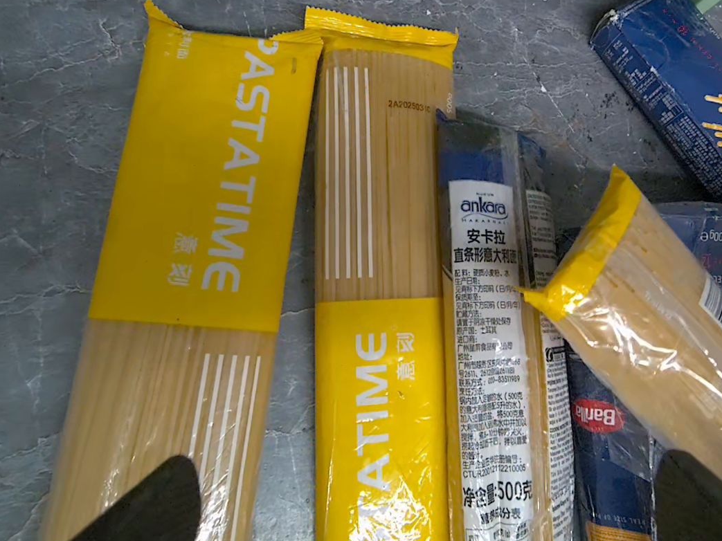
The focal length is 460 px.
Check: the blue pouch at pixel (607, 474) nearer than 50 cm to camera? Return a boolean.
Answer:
true
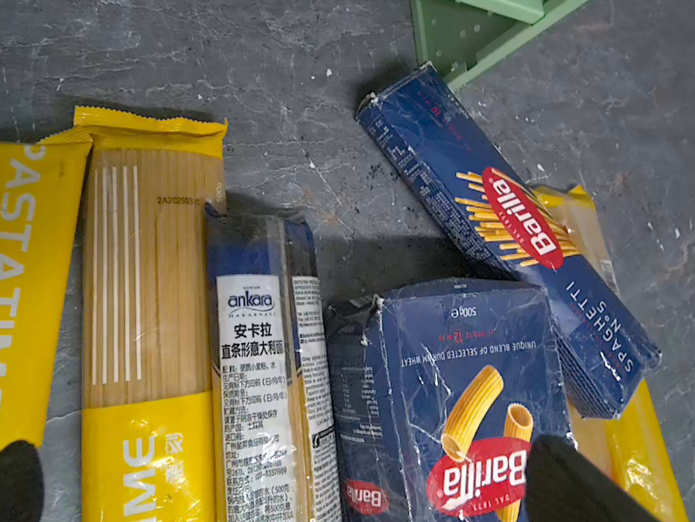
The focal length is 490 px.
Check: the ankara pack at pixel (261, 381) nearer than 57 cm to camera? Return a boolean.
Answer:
true
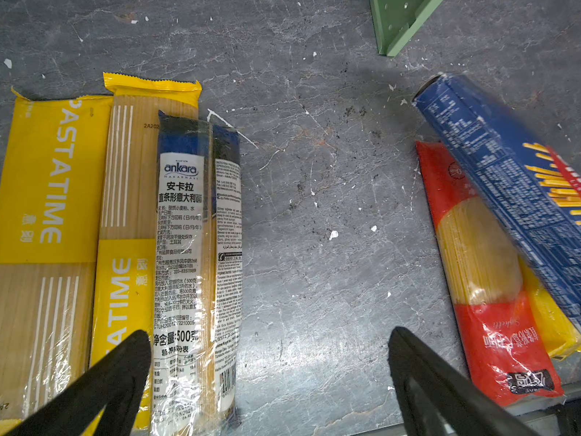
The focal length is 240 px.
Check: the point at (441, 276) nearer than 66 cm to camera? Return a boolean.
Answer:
true
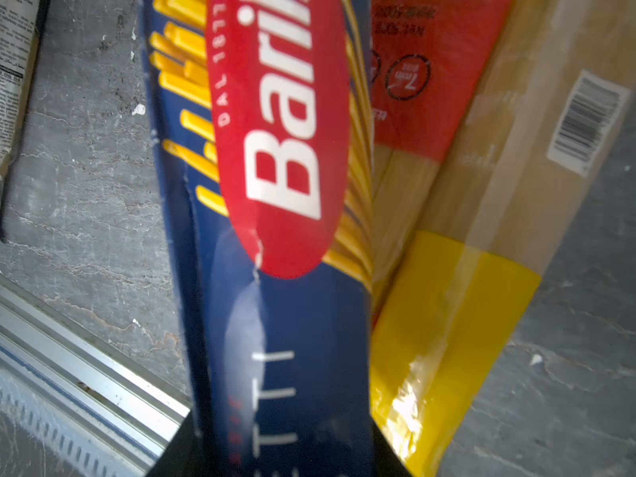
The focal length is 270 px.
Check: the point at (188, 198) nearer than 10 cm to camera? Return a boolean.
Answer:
true
